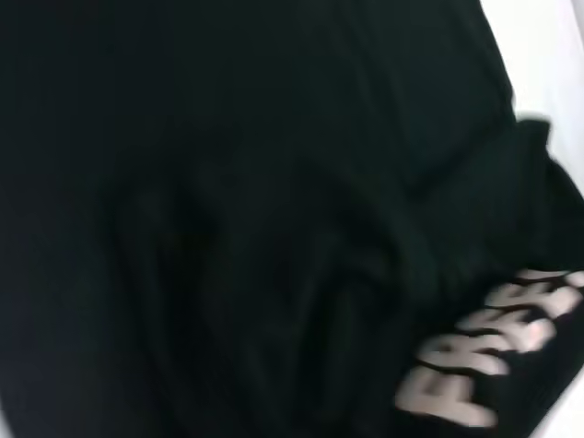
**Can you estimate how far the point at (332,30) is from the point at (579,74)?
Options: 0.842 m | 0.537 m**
0.537 m

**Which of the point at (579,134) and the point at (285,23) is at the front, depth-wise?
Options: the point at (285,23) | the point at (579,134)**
the point at (285,23)

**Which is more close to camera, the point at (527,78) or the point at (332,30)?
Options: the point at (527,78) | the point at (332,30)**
the point at (332,30)

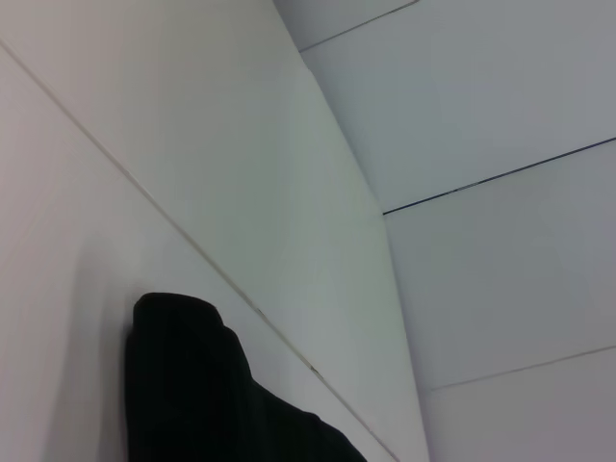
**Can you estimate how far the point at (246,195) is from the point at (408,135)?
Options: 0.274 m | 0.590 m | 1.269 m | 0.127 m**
0.590 m

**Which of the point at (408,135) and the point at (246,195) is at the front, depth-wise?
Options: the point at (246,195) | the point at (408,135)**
the point at (246,195)

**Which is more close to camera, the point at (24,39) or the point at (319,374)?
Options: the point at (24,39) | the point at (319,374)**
the point at (24,39)

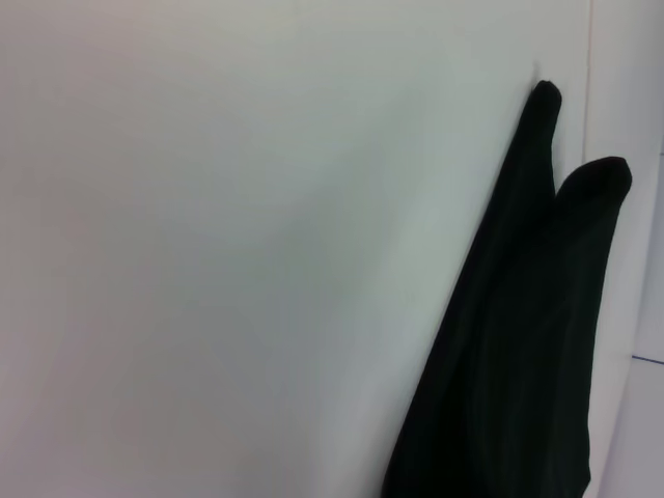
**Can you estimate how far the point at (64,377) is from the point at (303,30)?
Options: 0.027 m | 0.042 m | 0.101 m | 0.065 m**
0.065 m

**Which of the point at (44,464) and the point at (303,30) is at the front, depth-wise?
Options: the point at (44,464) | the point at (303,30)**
the point at (44,464)

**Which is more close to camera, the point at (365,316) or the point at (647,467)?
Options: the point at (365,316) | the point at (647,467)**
the point at (365,316)

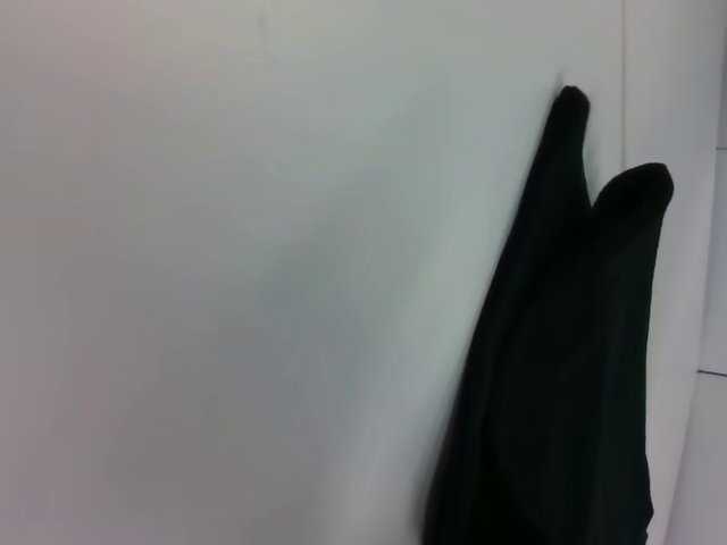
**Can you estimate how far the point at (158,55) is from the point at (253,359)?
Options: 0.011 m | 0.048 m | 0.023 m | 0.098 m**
0.048 m

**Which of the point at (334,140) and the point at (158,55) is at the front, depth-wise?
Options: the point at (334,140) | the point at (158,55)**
the point at (158,55)

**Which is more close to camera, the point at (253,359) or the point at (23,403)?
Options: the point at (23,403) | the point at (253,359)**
the point at (23,403)

